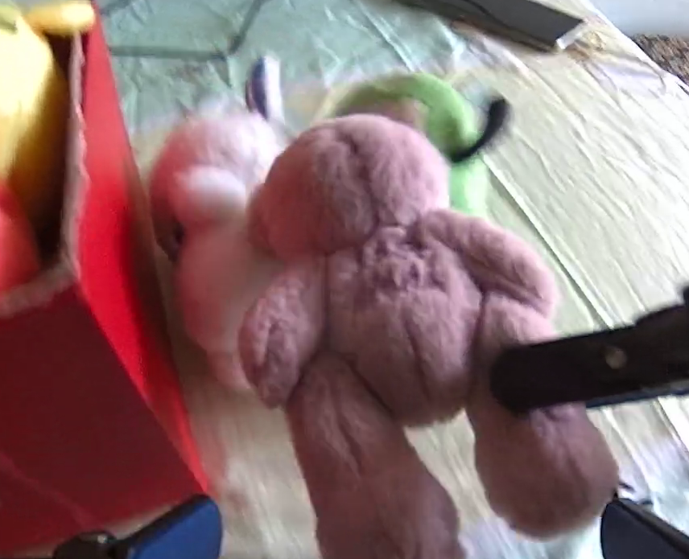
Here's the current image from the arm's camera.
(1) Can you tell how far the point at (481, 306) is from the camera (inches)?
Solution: About 6.2 inches from the camera.
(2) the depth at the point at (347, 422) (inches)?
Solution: Maybe 5.9 inches.
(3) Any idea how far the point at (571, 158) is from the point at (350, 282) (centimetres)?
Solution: roughly 24.1 centimetres
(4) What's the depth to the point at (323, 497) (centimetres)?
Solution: Depth: 14.5 centimetres.
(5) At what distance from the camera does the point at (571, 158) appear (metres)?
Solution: Close to 0.346 metres.
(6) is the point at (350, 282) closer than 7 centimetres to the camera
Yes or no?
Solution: no
